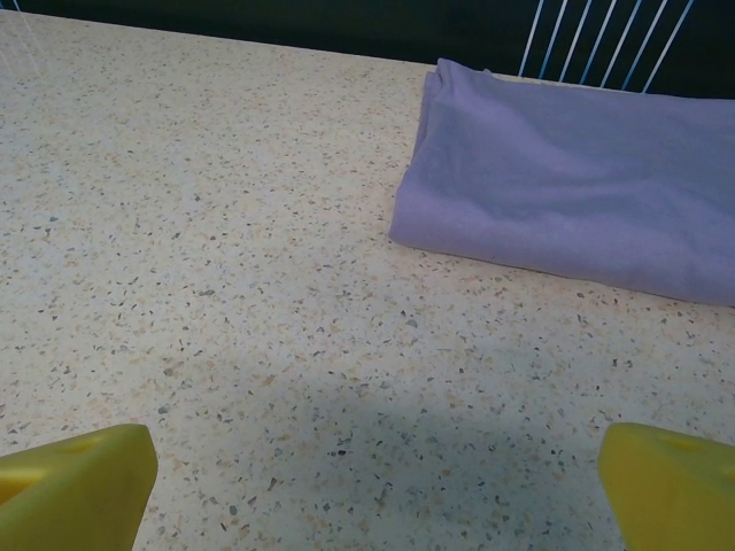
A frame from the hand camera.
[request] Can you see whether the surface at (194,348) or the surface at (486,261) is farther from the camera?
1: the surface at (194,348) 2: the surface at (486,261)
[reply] 2
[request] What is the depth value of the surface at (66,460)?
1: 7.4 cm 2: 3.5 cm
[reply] 1
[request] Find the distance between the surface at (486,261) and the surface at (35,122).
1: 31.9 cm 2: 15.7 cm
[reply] 1
